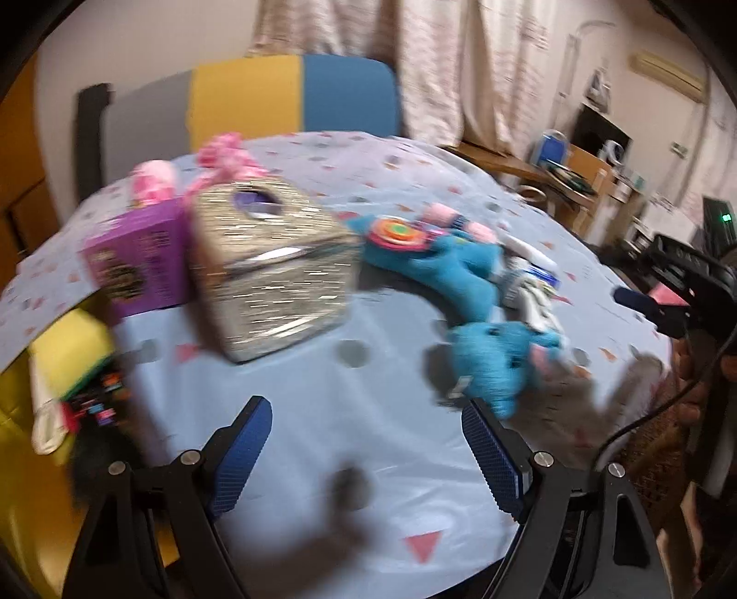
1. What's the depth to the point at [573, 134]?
138 cm
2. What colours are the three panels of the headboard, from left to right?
The headboard panels are grey, yellow and blue.
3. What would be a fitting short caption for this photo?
Gripper above a bed with assorted items
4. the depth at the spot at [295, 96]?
70 cm
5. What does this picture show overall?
A two-fingered gripper reaches over a bed where soft toys, boxes and other small items are spread out, with another gripper device visible at the right and a cluttered desk in the background.
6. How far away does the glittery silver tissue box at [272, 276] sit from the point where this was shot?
18 cm
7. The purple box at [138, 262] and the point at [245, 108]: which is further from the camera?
the point at [245, 108]
